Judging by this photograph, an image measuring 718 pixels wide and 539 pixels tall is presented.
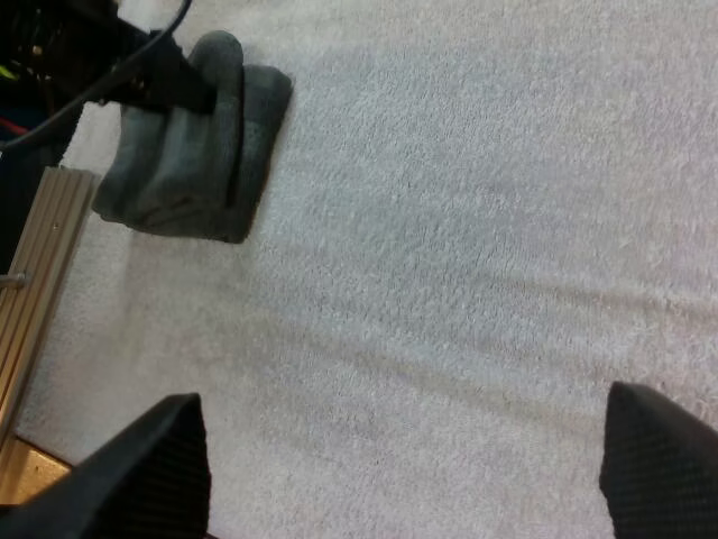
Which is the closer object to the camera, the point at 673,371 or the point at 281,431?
the point at 673,371

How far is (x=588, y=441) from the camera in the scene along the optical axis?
34.7cm

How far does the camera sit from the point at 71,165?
700 mm

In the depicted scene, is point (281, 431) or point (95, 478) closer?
point (95, 478)

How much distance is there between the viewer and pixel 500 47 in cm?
43.1

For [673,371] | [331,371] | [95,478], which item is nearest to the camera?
[95,478]

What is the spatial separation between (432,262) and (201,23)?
0.362 metres

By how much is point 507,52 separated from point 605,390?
216 millimetres

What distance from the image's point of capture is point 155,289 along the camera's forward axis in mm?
570

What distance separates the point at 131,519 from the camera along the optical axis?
84 millimetres

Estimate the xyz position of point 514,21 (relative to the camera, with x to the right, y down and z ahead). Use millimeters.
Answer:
(92, -161, 431)

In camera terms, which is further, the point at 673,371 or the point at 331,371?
the point at 331,371

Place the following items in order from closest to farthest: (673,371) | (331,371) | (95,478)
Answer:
(95,478) → (673,371) → (331,371)

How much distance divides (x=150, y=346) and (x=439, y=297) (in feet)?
0.861

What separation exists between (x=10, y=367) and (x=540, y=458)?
50.7cm

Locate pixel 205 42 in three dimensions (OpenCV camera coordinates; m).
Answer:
(-0.127, -0.187, 0.540)

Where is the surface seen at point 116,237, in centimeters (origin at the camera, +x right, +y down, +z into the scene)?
(-22.7, -3.8, 62.2)

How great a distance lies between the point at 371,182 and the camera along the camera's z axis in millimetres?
466

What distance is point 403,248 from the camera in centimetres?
43.9

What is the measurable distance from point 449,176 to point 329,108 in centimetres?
12.6

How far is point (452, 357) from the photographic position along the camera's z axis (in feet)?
1.316

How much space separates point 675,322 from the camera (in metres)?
0.337

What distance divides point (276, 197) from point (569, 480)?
0.290 meters
